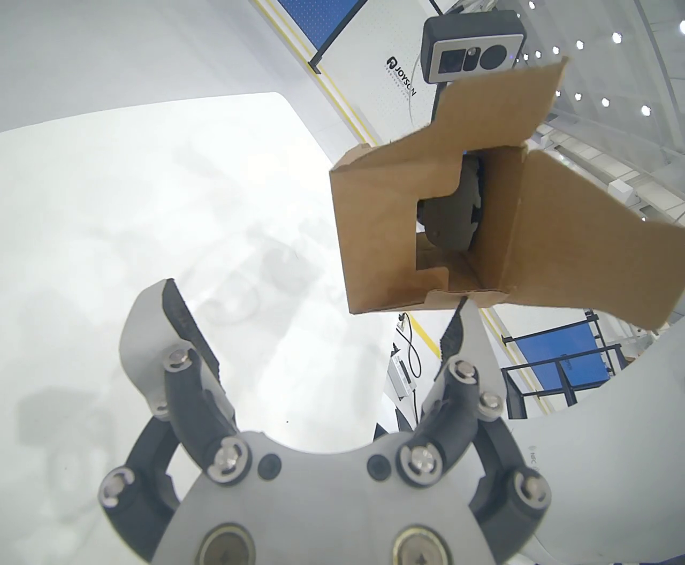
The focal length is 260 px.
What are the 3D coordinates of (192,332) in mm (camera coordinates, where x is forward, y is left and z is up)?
(98, 52, -18)

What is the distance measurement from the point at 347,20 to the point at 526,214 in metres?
3.32

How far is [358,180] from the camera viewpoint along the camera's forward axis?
11.2cm

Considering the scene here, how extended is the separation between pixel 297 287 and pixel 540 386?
4.41m

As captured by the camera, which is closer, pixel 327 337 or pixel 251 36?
pixel 327 337

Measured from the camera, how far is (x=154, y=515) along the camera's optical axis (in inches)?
2.29

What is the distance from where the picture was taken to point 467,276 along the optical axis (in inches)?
5.84

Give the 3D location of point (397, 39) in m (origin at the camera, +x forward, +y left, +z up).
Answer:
(2.237, -0.649, 2.292)

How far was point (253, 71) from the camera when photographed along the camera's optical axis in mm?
1745

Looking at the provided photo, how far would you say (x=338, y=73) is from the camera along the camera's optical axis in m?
2.58

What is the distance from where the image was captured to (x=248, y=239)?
1.245 ft

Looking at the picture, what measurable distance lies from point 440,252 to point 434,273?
0.115ft

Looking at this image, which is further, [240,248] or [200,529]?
[240,248]

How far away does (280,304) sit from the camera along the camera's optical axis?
0.38 metres

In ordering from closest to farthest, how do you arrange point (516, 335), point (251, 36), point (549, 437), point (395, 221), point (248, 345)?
point (395, 221) → point (248, 345) → point (549, 437) → point (251, 36) → point (516, 335)

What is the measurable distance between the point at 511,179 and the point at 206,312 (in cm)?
30.0

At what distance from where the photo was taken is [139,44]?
3.672ft

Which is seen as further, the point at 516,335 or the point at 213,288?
the point at 516,335

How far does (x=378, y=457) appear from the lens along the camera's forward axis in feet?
0.19

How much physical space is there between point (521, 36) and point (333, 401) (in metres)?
0.43

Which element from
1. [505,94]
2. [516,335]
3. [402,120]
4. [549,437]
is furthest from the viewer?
[516,335]

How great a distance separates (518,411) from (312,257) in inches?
79.95

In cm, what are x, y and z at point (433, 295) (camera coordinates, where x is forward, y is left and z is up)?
(12.5, -5.2, -0.4)
